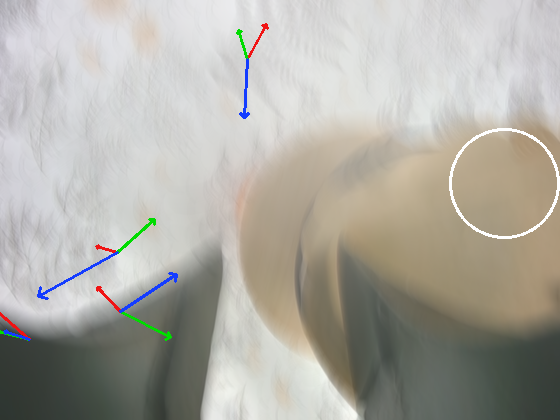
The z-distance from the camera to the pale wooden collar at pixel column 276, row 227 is 16.3 centimetres.
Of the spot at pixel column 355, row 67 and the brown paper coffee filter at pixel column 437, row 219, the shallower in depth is the brown paper coffee filter at pixel column 437, row 219.
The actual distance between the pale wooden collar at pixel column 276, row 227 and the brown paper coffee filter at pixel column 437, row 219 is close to 7.2 centimetres.
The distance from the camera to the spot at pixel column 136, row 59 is 26.7 centimetres.
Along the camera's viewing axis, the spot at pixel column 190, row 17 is 27.5 centimetres out.
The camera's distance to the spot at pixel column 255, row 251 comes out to 16.1 centimetres.
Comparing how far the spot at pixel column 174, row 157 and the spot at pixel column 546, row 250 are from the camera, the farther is the spot at pixel column 174, row 157.
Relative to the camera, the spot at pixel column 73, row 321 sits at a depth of 27.1 centimetres.
